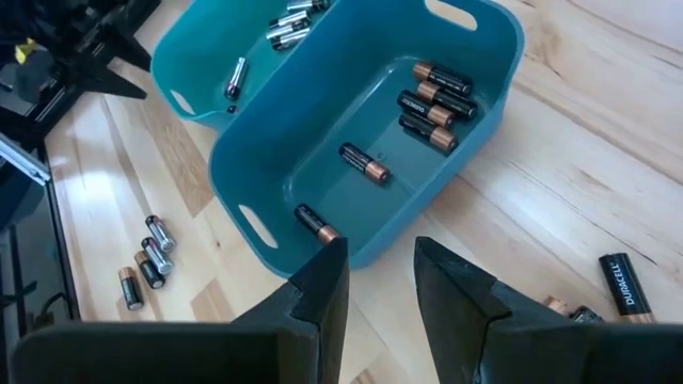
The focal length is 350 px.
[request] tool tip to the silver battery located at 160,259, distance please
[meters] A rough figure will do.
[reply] roughly 0.32 metres
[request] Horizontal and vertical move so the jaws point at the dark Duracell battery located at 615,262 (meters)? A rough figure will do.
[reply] Approximately 0.14 metres to the right and 0.05 metres down.
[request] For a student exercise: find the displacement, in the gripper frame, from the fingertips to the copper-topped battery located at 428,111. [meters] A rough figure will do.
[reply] I'd say 0.05 metres to the right, 0.02 metres up and 0.18 metres forward.
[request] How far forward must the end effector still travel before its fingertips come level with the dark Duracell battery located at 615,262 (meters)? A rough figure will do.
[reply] I'd say 0.07 metres.
